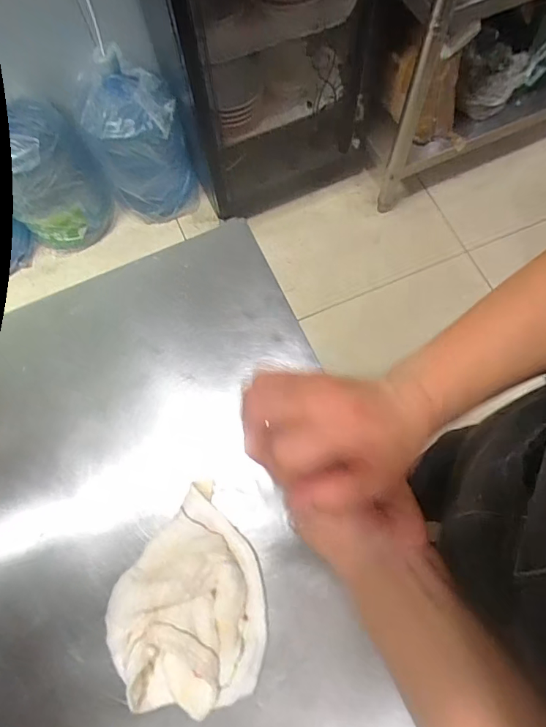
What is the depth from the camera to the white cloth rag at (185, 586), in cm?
43.7
